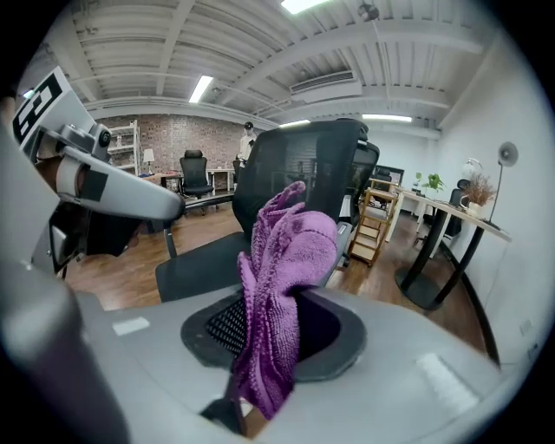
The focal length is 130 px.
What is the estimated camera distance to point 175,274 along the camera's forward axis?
37.6 centimetres

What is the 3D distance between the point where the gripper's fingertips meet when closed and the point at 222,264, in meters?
0.413

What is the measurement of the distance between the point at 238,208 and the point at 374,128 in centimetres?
466.0

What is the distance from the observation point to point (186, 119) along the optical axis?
8.994 ft

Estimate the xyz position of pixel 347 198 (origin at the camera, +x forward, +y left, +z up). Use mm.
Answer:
(825, -501, 142)

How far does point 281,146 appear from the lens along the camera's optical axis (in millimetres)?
493

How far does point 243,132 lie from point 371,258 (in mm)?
5072

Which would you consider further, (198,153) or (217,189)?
(217,189)

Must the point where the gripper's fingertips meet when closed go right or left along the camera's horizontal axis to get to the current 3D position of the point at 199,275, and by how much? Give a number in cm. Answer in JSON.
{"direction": "left", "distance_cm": 25.2}

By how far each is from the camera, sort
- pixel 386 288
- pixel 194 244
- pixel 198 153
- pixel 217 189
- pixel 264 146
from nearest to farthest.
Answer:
1. pixel 264 146
2. pixel 386 288
3. pixel 194 244
4. pixel 198 153
5. pixel 217 189

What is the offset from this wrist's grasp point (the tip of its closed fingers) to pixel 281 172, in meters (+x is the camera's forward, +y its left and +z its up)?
(0.368, -0.034, 0.228)

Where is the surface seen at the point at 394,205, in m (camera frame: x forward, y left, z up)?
(0.838, -0.969, 0.111)

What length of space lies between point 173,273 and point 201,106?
4241mm

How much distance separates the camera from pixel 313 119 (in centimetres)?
420.0

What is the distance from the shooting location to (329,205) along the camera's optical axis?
0.344 m

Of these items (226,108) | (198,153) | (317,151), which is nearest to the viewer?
(317,151)

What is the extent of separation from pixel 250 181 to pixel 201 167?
7.575 feet

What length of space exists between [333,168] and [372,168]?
2.389ft

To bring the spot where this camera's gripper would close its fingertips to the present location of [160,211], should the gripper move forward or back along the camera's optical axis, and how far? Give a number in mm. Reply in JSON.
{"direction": "back", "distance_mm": 22}

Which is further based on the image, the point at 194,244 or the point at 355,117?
the point at 355,117

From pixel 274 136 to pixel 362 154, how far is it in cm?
62.8

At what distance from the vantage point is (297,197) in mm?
424

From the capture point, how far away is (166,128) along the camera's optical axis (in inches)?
97.04

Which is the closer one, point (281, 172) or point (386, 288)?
point (281, 172)

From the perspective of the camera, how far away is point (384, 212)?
123.6cm

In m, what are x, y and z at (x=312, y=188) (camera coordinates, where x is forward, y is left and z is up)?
(0.392, -0.119, 0.094)

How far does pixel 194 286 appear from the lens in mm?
350
